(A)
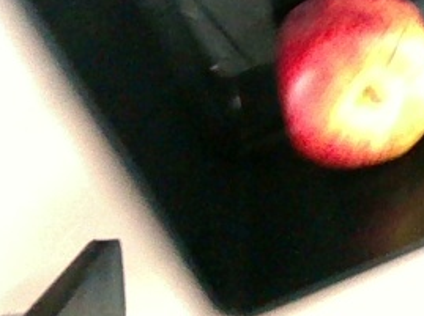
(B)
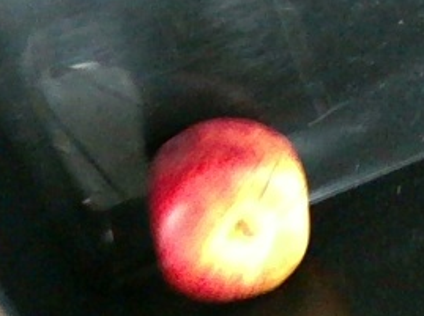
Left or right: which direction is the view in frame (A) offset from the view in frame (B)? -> left
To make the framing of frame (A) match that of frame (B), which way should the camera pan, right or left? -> right
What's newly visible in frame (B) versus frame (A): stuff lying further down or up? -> up
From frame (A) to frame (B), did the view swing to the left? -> no
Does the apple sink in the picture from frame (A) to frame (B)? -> yes
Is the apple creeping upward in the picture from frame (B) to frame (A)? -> yes
